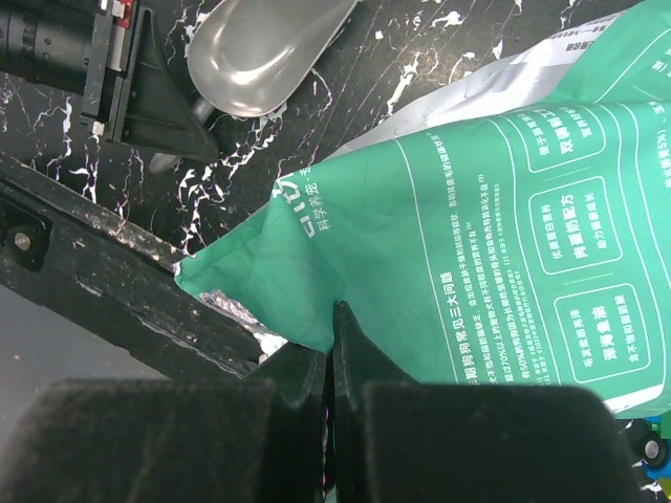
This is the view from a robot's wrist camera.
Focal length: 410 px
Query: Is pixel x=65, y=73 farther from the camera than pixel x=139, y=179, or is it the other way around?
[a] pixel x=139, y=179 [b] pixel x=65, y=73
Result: a
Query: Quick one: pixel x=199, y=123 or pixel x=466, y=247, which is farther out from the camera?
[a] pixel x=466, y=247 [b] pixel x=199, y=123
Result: b
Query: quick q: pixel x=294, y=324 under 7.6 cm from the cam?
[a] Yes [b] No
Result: b
